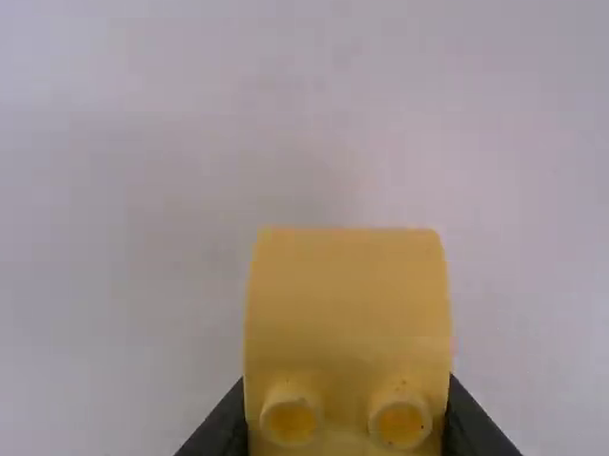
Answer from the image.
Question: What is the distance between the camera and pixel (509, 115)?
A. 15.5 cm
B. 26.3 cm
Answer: A

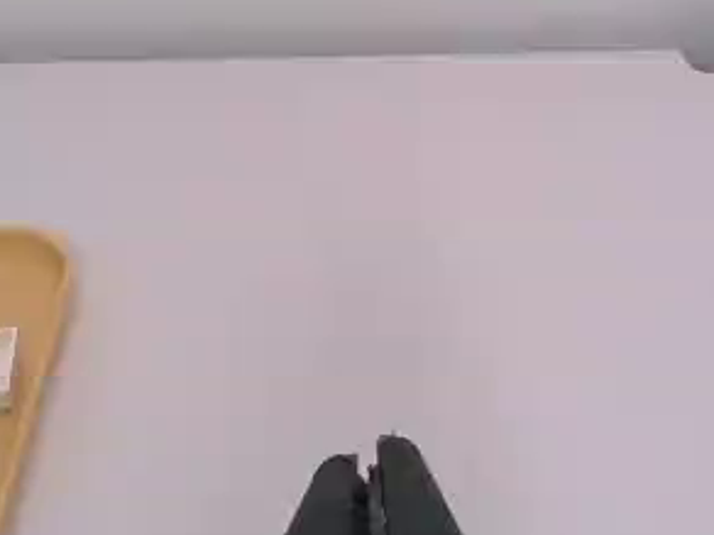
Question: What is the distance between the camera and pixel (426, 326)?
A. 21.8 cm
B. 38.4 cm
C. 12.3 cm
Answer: B

